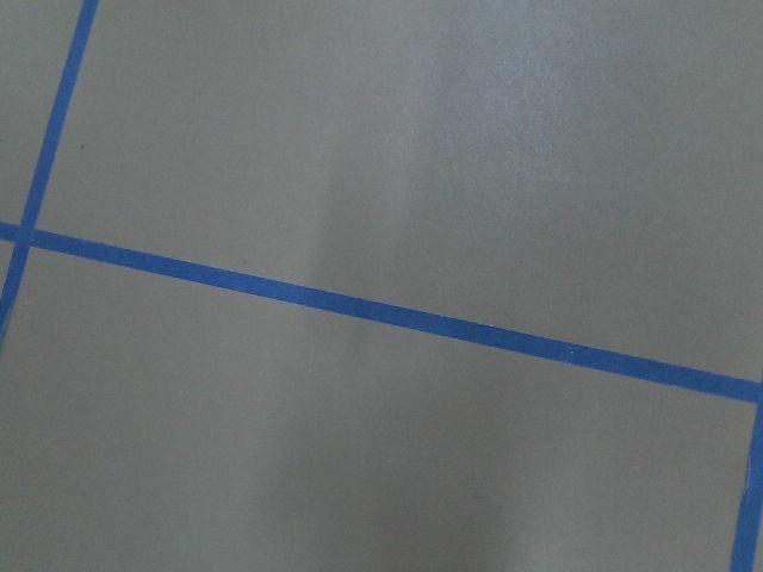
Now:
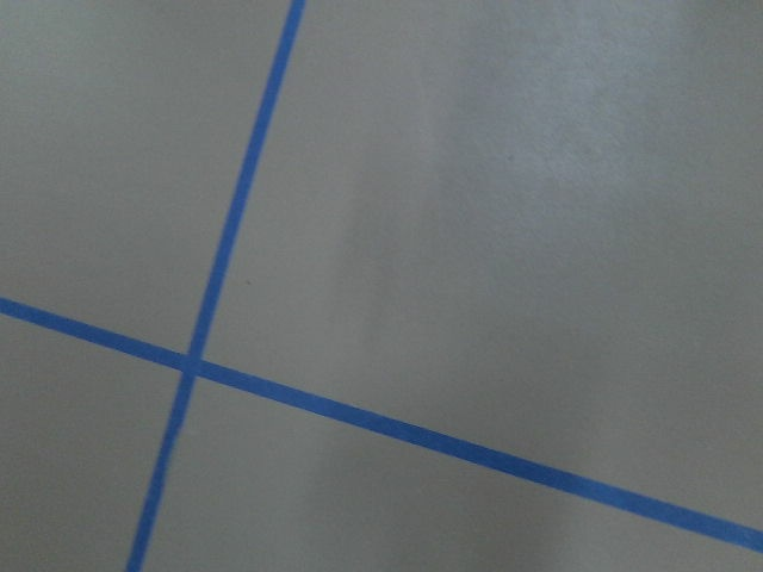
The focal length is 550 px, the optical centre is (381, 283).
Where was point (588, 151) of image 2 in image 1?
out of view
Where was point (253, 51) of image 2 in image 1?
out of view
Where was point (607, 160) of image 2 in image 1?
out of view
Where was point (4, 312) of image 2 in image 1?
out of view
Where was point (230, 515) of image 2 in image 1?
out of view
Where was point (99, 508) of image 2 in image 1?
out of view
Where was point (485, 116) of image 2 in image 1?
out of view
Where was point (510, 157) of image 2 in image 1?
out of view
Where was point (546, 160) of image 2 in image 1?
out of view
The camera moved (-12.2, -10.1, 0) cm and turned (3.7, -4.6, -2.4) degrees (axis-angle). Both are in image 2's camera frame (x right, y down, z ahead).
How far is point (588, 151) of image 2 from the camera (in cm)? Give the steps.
Match in image 1: out of view, so can't triangulate
Depth: about 32.8 cm
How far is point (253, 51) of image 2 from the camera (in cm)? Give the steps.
Match in image 1: out of view, so can't triangulate
Depth: about 38.4 cm
